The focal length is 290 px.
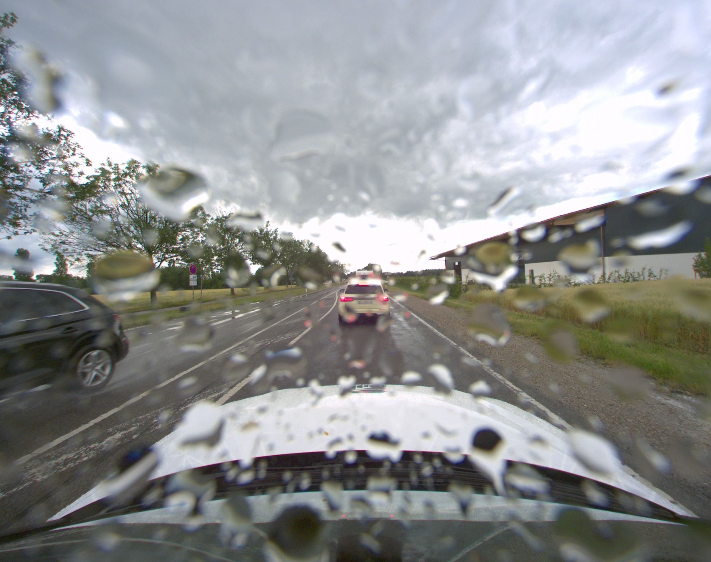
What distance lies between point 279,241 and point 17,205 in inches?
1681

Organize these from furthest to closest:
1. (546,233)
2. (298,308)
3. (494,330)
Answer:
(546,233) > (298,308) > (494,330)

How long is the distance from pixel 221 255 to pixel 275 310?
23.3 metres

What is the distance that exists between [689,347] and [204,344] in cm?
1123

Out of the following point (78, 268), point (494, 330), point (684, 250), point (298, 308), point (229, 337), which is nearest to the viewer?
point (229, 337)

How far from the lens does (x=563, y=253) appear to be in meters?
34.0

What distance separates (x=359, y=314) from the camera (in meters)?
9.31

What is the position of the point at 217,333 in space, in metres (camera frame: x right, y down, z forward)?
(-3.86, 1.44, 8.09)

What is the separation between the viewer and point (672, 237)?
89.9 ft

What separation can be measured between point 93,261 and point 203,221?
25.0 feet

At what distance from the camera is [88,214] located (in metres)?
20.5

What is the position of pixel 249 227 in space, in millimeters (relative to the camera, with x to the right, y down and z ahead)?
(-14457, -7162, 39071)

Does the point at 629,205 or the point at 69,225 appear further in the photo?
the point at 629,205

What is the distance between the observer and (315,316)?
39.1ft

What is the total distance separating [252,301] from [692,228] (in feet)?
141

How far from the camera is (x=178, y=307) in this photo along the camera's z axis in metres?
17.7

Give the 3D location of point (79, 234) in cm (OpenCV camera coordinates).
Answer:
(-2139, -358, 2239)

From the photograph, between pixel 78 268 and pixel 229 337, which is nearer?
pixel 229 337

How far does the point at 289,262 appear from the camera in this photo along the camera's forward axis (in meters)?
63.4

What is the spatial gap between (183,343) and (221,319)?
289 centimetres

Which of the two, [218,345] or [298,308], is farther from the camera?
[298,308]

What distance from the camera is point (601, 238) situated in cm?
2846

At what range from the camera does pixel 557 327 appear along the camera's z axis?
27.4ft
